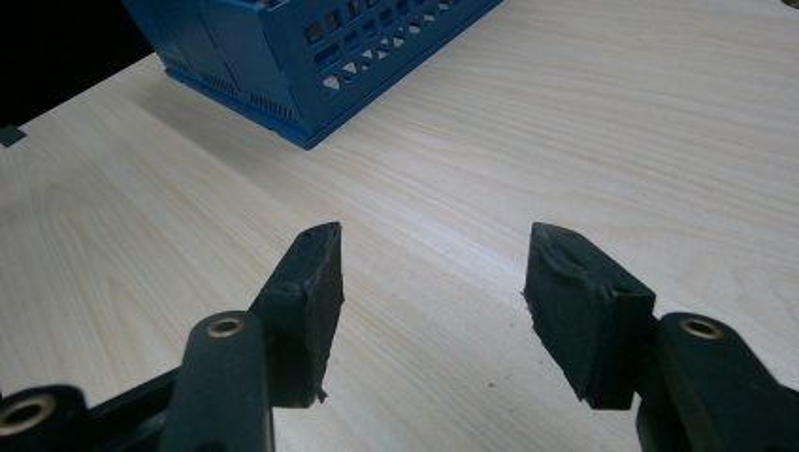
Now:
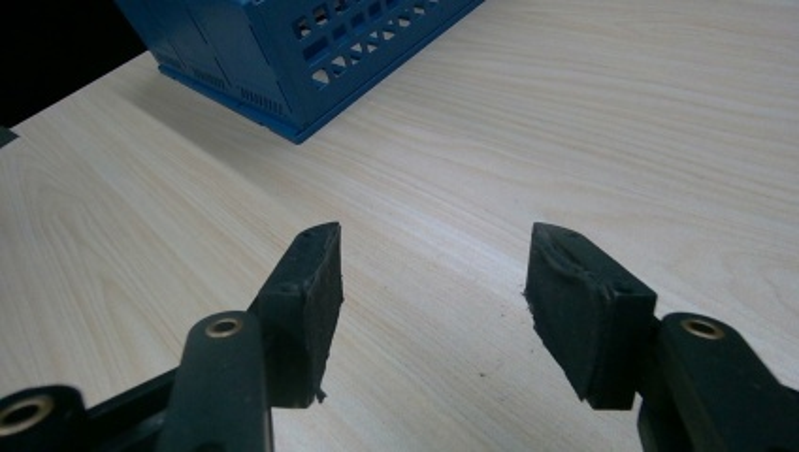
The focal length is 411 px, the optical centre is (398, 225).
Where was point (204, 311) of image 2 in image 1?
[207, 312]
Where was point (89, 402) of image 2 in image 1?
[91, 401]
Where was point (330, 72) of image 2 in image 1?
[341, 78]
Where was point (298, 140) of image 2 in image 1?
[308, 146]
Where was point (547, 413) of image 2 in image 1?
[557, 424]
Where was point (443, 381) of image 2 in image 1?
[452, 390]
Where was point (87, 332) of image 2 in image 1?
[94, 334]
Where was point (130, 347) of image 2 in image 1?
[138, 350]
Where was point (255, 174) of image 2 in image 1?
[263, 178]
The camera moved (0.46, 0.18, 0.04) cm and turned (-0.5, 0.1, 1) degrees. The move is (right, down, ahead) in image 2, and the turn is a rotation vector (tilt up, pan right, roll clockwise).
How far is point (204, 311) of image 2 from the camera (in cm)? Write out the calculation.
In image 1: (207, 312)
Lens distortion: small
With the camera's turn undone = (207, 312) rotated by (0.5, -0.1, -1) degrees = (208, 312)
Disparity in x = 208 - 204 = 4 px, too small to triangulate
Depth: about 21.1 cm
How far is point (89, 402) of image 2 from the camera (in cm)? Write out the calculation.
In image 1: (91, 401)
Lens distortion: small
With the camera's turn undone = (91, 401) rotated by (0.5, -0.1, -1) degrees = (94, 402)
Disparity in x = 94 - 89 = 5 px, too small to triangulate
Depth: about 19.0 cm
